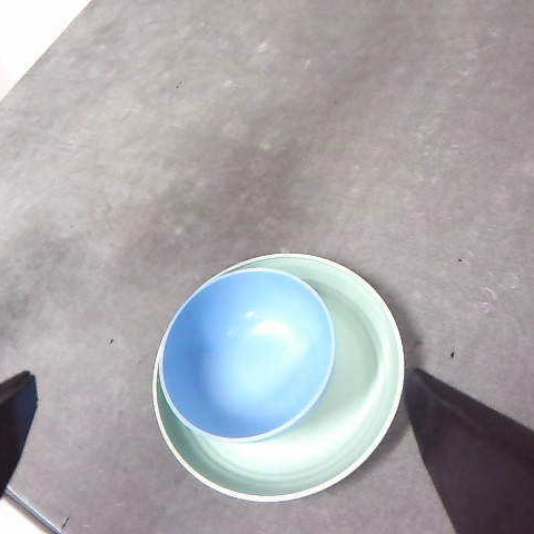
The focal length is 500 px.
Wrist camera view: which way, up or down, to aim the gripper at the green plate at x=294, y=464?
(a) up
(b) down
b
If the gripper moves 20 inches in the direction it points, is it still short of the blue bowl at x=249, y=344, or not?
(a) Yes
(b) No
b
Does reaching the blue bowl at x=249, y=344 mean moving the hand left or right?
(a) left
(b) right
b
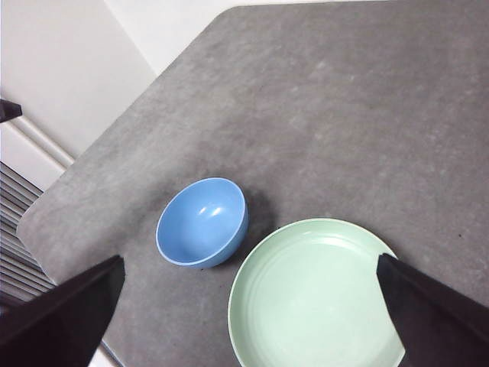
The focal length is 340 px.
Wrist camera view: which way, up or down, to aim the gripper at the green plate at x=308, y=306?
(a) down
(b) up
a
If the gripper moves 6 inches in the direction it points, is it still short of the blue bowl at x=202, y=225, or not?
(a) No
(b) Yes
b
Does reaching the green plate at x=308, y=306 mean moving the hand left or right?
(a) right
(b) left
a
